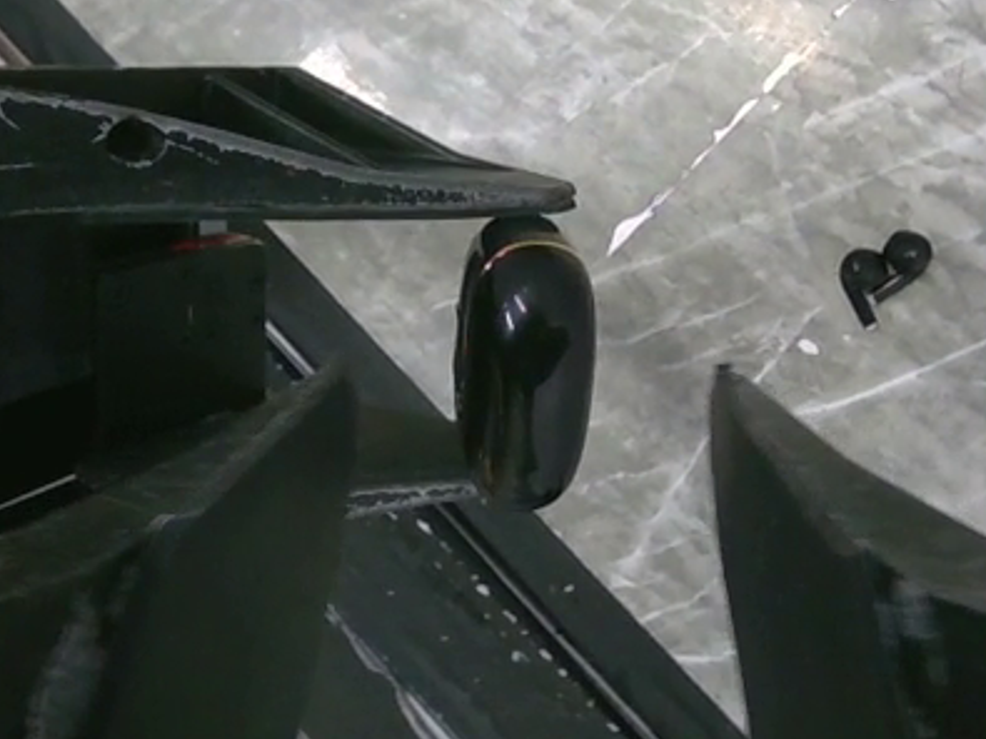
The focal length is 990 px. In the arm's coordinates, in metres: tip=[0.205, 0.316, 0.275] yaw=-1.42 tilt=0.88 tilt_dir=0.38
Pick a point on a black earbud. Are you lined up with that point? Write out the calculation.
Black earbud: at (874, 275)
Where the gripper would land if lowered vertically: (567, 372)
Error right in the image ≈ 0.058 m
Error up in the image ≈ 0.011 m
Image right, in the arm's axes = (cos(yaw), sin(yaw)) = (cos(-1.42), sin(-1.42)) = (0.150, -0.989)
Image up, in the arm's axes = (-sin(yaw), cos(yaw)) = (0.989, 0.150)
Move = error right · image right + error up · image up = 0.058 · (0.150, -0.989) + 0.011 · (0.989, 0.150) = (0.020, -0.056) m
New position = tip + move = (0.205, 0.316) + (0.020, -0.056) = (0.225, 0.260) m
Length of the move = √(0.020² + (-0.056)²) = 0.059 m
Lined up (within 0.02 m)? 0.059 ≥ 0.02, so no
